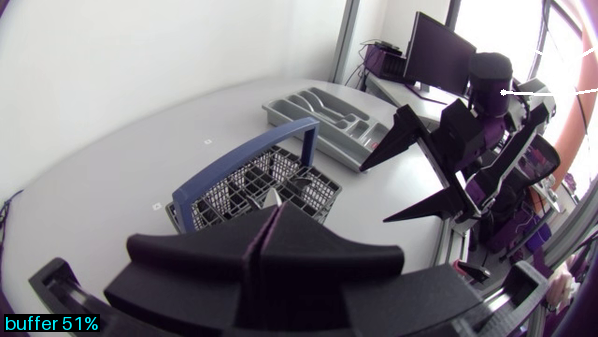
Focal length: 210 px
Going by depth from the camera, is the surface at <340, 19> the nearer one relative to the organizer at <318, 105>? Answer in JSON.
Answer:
{"result": false}
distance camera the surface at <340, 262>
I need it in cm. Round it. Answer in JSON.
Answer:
{"result_cm": 4}
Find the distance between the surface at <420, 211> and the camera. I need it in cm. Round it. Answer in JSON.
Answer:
{"result_cm": 19}
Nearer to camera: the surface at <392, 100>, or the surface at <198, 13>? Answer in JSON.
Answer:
{"result": "surface at <198, 13>"}
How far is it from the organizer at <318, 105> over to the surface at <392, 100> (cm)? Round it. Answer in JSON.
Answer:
{"result_cm": 60}
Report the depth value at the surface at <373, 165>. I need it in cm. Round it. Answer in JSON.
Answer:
{"result_cm": 25}
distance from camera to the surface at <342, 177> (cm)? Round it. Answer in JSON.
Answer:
{"result_cm": 51}
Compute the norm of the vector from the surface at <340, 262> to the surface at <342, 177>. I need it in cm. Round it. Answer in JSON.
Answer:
{"result_cm": 49}
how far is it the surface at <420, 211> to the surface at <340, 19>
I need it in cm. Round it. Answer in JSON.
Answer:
{"result_cm": 141}
